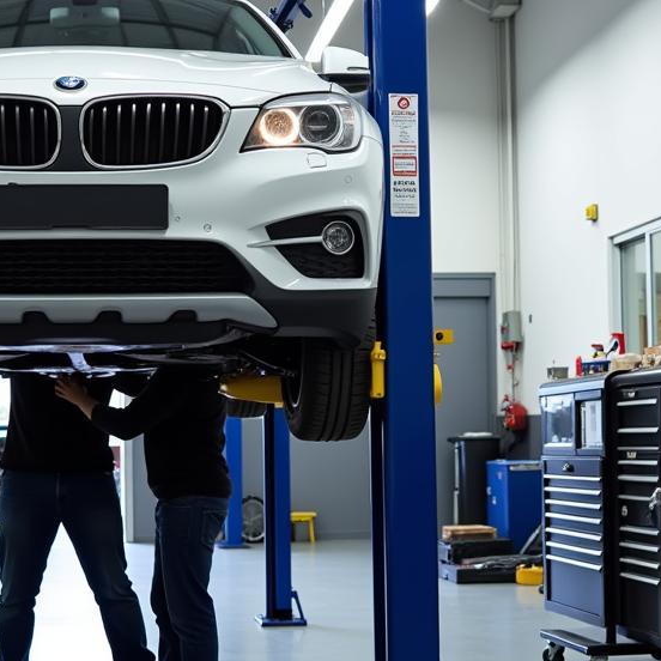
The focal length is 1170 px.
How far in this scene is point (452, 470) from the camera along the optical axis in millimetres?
12122

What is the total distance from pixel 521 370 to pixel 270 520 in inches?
244

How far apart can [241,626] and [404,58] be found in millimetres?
3445

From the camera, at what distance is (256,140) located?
277cm

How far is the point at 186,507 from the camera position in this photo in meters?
3.51

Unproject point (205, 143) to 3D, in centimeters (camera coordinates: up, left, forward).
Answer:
(44, 30, 277)

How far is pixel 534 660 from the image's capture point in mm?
5161

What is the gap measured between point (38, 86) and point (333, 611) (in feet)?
14.9

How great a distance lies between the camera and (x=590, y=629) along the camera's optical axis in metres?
5.50

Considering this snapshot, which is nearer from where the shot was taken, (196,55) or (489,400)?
(196,55)

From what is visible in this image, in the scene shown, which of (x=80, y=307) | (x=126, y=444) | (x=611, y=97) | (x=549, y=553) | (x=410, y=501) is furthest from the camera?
(x=126, y=444)

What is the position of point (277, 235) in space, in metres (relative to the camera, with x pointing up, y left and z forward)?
(0.22, 0.12, 2.73)

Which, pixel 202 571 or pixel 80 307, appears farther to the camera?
pixel 202 571

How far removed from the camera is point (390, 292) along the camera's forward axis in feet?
11.4

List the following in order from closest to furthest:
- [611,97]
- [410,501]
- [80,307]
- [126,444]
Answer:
[80,307], [410,501], [611,97], [126,444]

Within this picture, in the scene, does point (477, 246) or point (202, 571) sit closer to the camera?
point (202, 571)

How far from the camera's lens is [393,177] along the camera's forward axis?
138 inches

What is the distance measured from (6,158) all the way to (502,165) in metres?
10.1

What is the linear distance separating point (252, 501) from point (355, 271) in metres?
8.47

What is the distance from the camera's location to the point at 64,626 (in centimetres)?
593

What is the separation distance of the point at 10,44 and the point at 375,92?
3.59ft

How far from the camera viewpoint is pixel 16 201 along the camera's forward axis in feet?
8.66

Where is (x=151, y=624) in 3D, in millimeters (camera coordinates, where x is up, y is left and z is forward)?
(-1571, 953, 6145)
